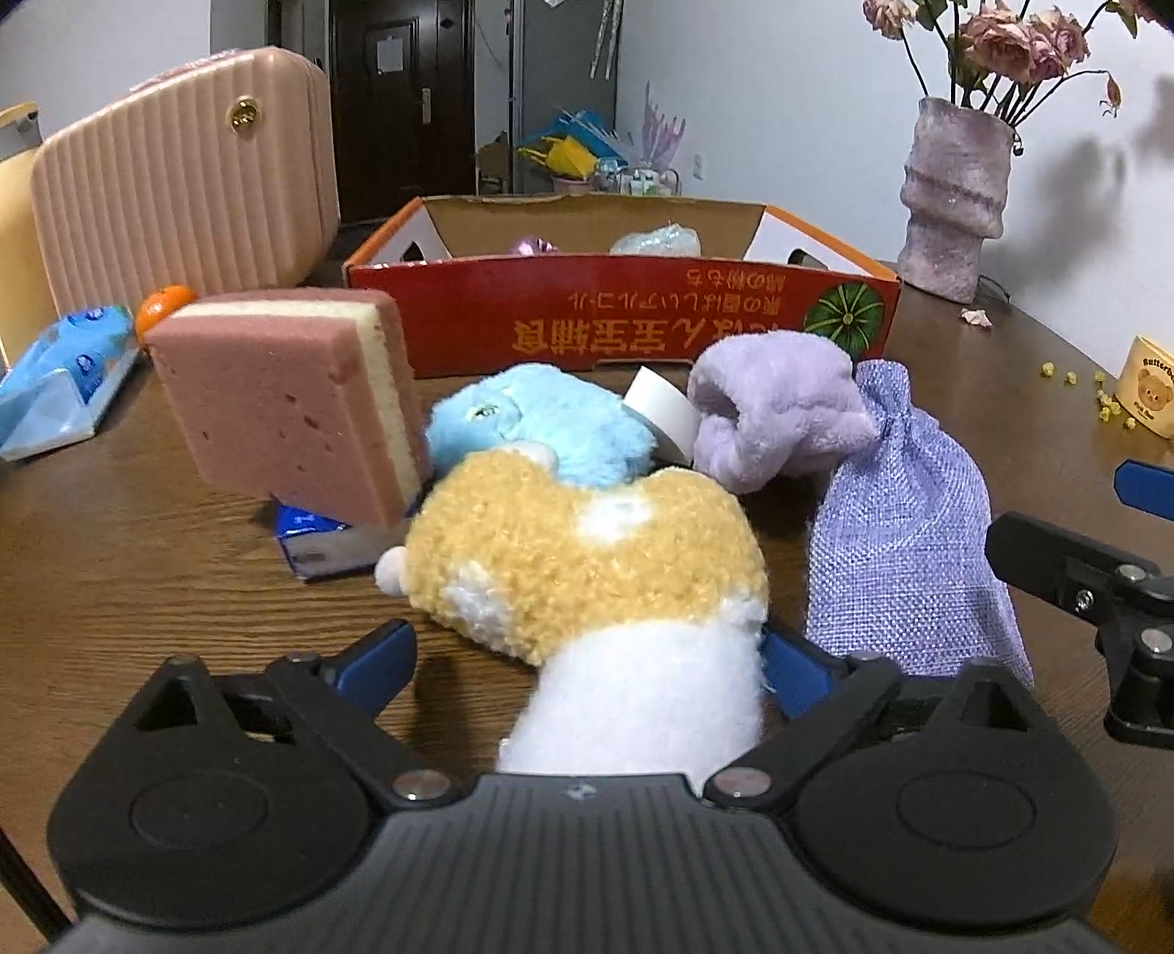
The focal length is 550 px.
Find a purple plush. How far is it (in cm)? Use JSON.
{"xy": [778, 403], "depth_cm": 16.9}
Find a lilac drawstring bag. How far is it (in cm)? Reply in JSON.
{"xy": [910, 544], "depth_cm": 15.1}
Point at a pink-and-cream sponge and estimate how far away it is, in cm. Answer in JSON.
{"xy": [294, 396], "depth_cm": 13.8}
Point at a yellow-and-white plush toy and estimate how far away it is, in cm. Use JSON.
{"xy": [588, 566], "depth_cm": 12.2}
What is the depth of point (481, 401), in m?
0.211
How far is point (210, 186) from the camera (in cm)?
32.3
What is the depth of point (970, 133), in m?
0.385
